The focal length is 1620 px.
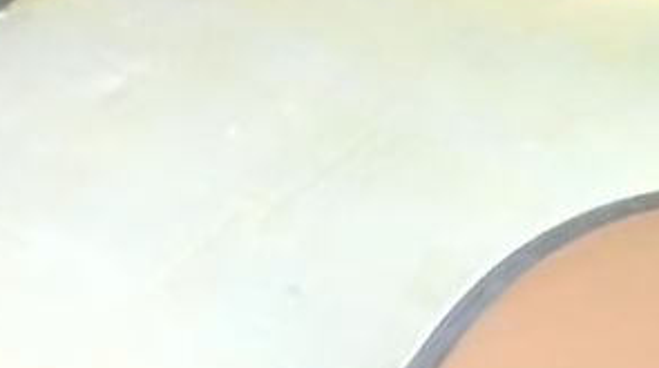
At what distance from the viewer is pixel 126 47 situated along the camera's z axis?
0.424 meters

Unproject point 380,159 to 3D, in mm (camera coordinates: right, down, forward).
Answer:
(13, -6, 397)

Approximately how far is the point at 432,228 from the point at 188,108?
0.072m

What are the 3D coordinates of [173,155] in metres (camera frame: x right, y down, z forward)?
(-0.038, -0.007, 0.392)

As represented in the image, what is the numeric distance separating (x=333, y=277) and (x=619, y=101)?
0.103 m

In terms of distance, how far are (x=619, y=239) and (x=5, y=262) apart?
0.476 ft

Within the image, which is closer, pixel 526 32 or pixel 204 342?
pixel 204 342

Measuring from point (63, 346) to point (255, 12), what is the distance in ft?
0.436

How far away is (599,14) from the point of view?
1.496ft

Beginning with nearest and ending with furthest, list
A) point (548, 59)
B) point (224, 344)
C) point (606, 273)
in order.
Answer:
point (606, 273) < point (224, 344) < point (548, 59)

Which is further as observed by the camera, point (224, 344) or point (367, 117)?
point (367, 117)

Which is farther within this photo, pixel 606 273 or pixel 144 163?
pixel 144 163

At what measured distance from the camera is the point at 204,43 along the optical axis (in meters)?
0.427

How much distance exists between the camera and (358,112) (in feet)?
1.347

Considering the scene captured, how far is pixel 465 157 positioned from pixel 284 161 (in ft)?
0.146

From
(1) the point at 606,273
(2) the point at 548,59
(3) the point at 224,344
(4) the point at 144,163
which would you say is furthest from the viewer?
(2) the point at 548,59

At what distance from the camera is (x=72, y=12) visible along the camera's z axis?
1.434 ft

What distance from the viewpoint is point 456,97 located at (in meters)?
0.419

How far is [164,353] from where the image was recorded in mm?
343

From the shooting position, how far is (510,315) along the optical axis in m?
0.266

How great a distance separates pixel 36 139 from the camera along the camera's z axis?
393 millimetres

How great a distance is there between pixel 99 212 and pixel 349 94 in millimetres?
78

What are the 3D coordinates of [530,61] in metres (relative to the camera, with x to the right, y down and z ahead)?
(0.054, -0.033, 0.435)
